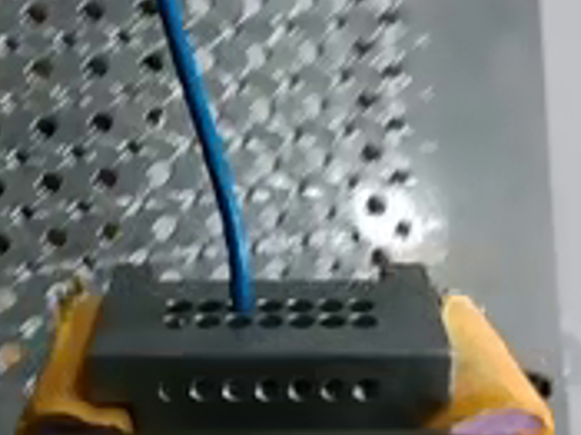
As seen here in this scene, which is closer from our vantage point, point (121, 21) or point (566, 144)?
point (121, 21)

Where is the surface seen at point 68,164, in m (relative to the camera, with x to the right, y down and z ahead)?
(-0.080, -0.019, 0.355)

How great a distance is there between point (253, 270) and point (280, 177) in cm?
3.6

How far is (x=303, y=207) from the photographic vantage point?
0.374 metres

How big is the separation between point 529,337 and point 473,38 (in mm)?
118

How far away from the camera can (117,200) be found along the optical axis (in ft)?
1.181

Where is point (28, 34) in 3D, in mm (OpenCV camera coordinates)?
(-93, -65, 350)

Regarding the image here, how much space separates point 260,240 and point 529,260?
107 mm

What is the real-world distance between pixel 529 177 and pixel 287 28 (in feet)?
0.364

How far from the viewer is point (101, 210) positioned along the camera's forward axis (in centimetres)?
35.9

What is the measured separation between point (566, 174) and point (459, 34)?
0.237 feet

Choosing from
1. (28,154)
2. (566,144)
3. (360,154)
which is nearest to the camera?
(28,154)

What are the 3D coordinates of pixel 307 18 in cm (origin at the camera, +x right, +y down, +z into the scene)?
(0.6, -7.4, 37.0)

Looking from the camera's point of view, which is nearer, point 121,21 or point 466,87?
point 121,21

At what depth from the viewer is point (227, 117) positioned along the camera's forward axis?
0.366 m

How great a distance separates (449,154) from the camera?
38.5 centimetres

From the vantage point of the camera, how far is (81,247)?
1.174ft

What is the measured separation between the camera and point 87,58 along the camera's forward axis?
35.5 cm

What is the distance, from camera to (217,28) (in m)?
0.364

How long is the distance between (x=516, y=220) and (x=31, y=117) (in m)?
0.188

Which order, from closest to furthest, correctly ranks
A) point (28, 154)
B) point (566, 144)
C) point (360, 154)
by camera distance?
1. point (28, 154)
2. point (360, 154)
3. point (566, 144)

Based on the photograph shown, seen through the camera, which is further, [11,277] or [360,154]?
[360,154]

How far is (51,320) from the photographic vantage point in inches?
14.05
